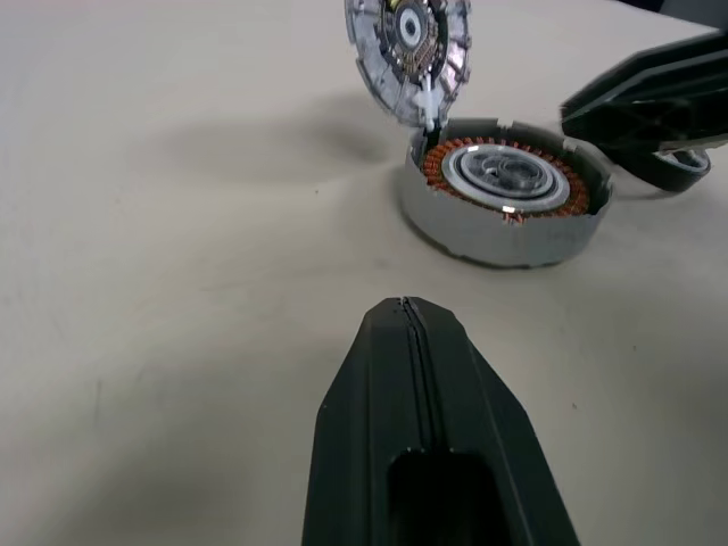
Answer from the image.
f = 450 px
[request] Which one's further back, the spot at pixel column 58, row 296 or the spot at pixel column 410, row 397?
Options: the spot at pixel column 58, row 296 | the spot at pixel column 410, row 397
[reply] the spot at pixel column 58, row 296
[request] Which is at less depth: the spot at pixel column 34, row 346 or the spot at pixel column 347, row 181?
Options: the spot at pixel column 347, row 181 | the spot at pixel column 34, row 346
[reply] the spot at pixel column 34, row 346
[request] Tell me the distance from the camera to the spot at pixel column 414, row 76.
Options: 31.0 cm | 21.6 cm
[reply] 21.6 cm
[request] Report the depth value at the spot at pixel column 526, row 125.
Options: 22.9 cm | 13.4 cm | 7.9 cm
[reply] 22.9 cm
